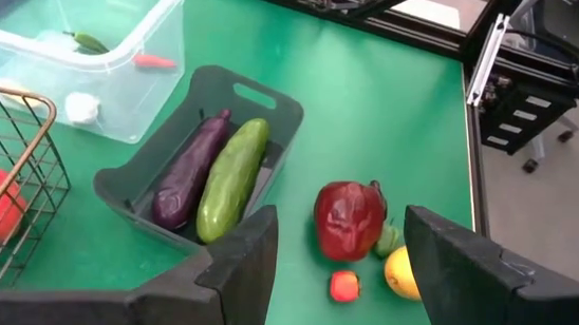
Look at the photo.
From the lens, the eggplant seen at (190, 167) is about 37.7 centimetres away.
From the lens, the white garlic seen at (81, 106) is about 37.2 centimetres away.
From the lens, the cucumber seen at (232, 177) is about 37.0 centimetres away.
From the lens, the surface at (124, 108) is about 36.8 centimetres away.
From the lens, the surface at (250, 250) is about 7.6 centimetres away.
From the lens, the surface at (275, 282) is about 36.3 centimetres away.
